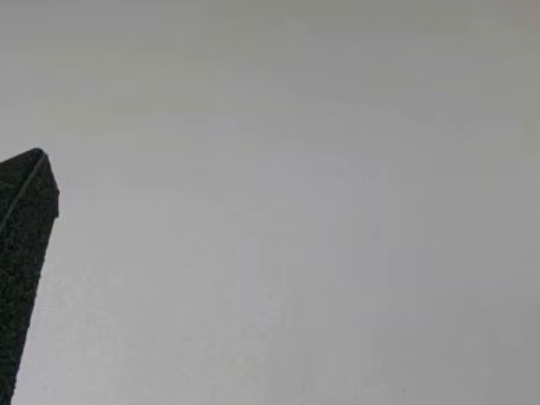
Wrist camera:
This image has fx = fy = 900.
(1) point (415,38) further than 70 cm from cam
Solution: no
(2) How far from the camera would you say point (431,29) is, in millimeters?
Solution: around 495 mm
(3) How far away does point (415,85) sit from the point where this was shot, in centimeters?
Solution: around 46.1 cm
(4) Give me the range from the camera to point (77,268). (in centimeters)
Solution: around 39.7 cm
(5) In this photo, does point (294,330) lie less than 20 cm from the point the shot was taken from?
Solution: no
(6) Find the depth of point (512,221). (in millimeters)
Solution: around 384 mm
